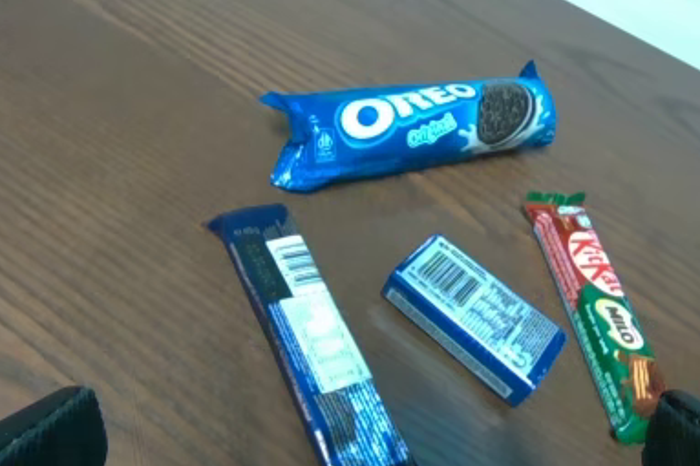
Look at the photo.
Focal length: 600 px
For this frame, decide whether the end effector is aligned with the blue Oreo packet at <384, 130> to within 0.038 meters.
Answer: Yes
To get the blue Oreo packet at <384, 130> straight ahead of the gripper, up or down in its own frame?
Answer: Down
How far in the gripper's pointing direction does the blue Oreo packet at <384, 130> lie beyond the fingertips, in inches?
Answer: Roughly 8.6 inches
